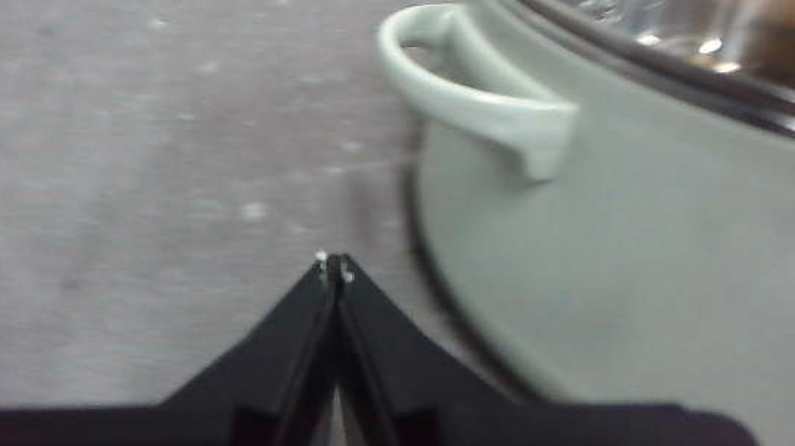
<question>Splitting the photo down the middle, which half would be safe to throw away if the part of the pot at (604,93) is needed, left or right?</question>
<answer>left</answer>
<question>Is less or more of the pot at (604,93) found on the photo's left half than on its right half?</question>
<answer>less</answer>
